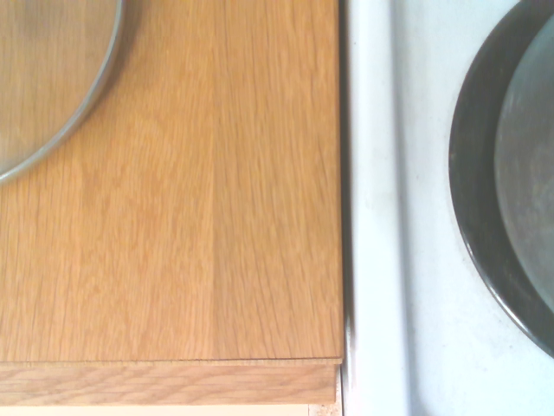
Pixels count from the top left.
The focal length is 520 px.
[request] How far is point x=417, y=54 from me, looking through this camera? Round it.
[reply] It's about 22 centimetres away.
[request] How far away does point x=422, y=144 sit from the point where this was shot? Round it.
[reply] I'd estimate 21 centimetres.
[request] Depth reading at point x=429, y=139? Round it.
[reply] Maybe 21 centimetres.
